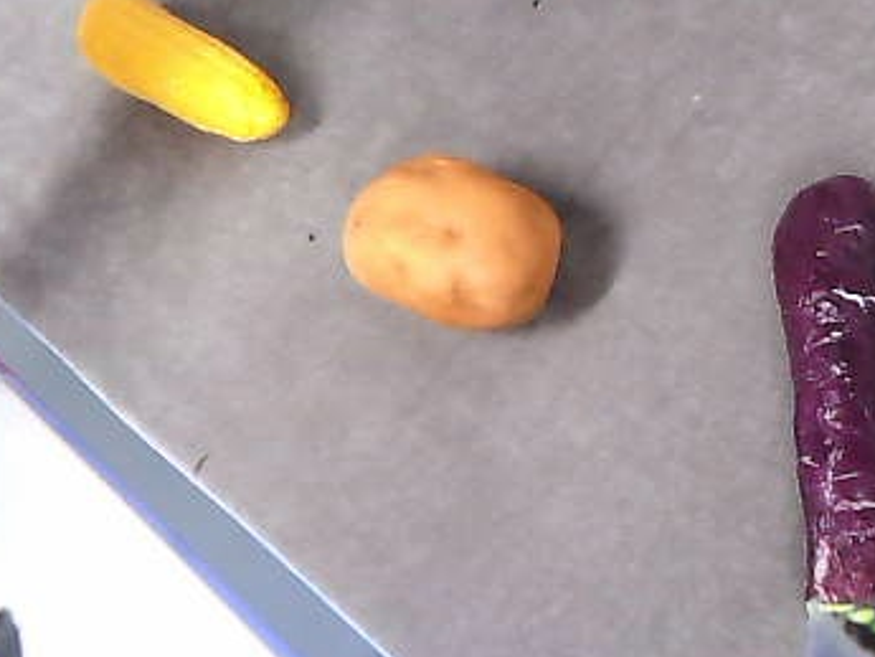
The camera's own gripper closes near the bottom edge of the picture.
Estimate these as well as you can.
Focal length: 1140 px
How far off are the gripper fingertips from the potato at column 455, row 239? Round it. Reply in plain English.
The distance from the fingertips to the potato at column 455, row 239 is 30 centimeters.
